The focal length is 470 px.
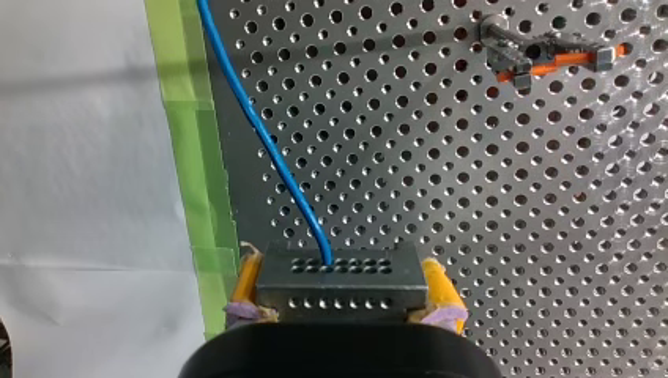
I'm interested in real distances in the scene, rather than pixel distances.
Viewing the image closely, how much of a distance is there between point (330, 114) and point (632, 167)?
8.37 inches

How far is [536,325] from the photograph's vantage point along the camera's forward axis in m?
0.389

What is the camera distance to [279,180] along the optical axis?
0.373 metres

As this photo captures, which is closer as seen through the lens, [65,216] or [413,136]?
[413,136]

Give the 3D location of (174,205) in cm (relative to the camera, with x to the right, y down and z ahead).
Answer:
(-13.7, 0.3, 40.1)

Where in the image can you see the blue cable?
(260, 134)

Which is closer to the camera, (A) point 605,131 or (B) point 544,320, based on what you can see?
(A) point 605,131

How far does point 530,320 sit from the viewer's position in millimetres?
392

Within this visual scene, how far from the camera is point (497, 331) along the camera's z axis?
0.397 meters

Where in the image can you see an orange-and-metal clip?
(552, 55)

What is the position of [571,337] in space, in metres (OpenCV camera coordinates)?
(0.191, 0.110, 0.388)

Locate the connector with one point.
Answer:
(339, 271)

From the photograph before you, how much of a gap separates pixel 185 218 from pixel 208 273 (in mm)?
55

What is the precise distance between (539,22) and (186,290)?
1.165ft

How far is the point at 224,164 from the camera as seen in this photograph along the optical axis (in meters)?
0.376

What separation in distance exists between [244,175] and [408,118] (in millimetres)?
136

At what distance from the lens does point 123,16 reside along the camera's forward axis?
13.53 inches

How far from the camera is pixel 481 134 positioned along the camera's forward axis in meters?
0.334

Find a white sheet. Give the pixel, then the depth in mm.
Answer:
(79,158), 406 mm

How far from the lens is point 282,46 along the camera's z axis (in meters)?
0.331

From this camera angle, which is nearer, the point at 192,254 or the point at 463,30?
the point at 463,30
